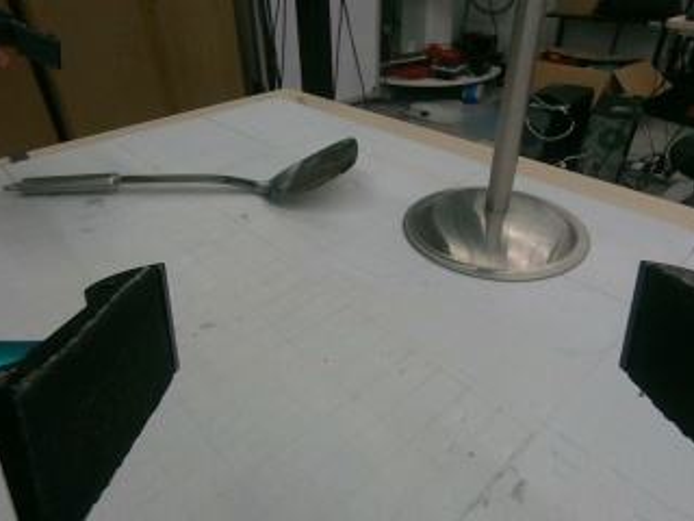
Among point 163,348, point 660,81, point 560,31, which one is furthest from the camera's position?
point 560,31

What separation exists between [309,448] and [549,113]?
159.1 cm

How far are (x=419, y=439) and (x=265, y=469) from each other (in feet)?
0.243

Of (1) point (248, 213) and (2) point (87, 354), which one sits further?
(1) point (248, 213)

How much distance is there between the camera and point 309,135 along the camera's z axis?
0.587m

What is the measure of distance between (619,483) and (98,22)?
2006mm

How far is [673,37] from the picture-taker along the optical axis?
7.850ft

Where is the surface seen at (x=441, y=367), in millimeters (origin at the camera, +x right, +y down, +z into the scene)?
(53, 60, 264)

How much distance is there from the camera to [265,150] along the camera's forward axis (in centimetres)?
55.0

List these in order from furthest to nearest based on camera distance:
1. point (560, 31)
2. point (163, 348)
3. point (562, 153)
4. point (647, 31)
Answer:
1. point (560, 31)
2. point (647, 31)
3. point (562, 153)
4. point (163, 348)

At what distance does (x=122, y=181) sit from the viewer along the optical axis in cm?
47.4

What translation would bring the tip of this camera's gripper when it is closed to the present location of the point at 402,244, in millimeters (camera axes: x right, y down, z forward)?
(35, -21, 261)

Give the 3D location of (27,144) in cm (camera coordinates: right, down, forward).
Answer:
(-118.7, -43.1, 173.1)

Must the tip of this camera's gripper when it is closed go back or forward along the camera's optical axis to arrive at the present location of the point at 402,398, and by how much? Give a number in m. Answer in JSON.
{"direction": "forward", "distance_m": 0.135}

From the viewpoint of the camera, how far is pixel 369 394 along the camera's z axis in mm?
250

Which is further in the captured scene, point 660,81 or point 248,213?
point 660,81

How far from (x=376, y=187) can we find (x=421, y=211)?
0.070 metres

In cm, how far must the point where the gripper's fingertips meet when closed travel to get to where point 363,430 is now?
14.1

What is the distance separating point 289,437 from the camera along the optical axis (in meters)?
0.230

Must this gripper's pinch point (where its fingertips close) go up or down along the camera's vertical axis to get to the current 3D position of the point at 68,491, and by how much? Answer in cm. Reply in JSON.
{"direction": "down", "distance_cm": 2.2}

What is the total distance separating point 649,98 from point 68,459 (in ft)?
9.397

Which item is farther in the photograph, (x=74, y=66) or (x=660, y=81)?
(x=660, y=81)

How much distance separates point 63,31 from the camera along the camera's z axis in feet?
5.262

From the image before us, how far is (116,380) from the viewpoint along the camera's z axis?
0.071 metres

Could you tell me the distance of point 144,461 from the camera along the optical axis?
0.222 m

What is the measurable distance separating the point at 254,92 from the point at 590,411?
217.1cm

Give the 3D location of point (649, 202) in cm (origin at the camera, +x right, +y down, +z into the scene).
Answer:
(27.5, -5.2, 42.6)
